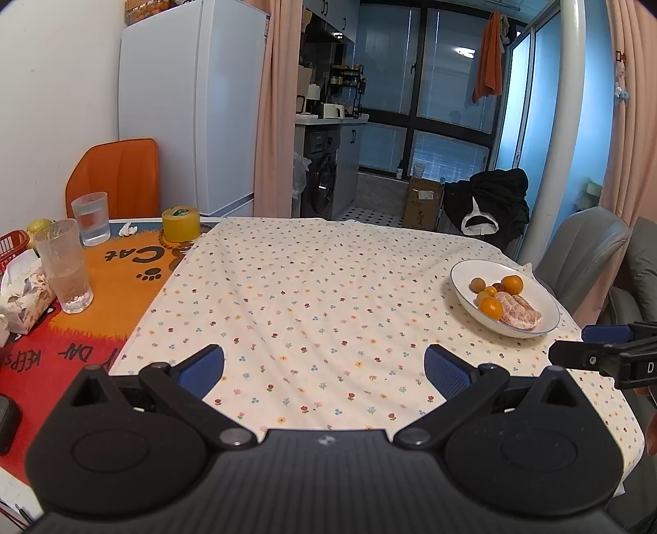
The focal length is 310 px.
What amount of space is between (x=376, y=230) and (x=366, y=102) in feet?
8.36

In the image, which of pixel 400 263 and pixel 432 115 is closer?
pixel 400 263

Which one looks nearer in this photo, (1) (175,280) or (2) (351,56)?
(1) (175,280)

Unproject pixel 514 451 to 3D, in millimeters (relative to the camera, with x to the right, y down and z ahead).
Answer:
(39, 37, 47)

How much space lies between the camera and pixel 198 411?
0.07 metres

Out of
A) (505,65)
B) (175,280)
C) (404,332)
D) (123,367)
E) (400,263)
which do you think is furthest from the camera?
(505,65)

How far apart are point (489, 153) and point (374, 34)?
5.297 ft

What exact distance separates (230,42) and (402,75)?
217.0 centimetres

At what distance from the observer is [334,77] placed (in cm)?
247.5

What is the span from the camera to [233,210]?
1216mm

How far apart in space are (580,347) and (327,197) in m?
2.14

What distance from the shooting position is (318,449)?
0.06 metres

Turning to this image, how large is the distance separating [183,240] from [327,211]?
1.81m

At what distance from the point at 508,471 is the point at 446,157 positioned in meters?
3.05

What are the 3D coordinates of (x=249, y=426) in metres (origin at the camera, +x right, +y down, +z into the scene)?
(-0.071, 0.141, 0.255)

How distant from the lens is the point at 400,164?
2781mm

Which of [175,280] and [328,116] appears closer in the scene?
[175,280]

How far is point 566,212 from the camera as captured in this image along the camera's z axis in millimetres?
1110

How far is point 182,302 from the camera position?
39.4cm

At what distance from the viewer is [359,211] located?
288.5cm

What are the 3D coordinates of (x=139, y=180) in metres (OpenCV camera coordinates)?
(-0.676, -0.343, 0.925)

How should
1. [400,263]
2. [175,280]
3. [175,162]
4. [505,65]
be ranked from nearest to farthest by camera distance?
1. [175,280]
2. [400,263]
3. [175,162]
4. [505,65]

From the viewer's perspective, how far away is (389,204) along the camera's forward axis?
2895 mm
